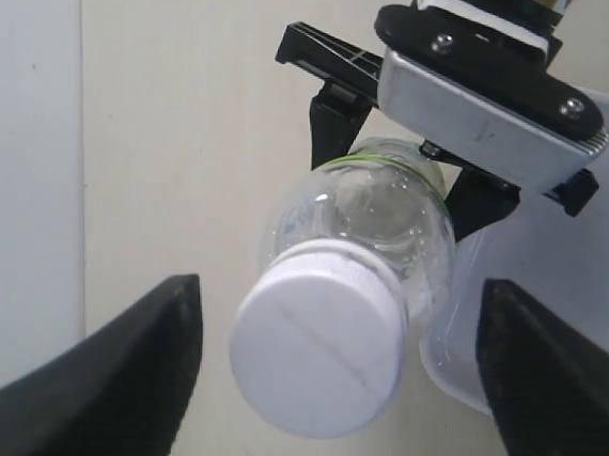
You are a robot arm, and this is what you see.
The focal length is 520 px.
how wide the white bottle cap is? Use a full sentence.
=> The width across the white bottle cap works out to 3.3 centimetres.
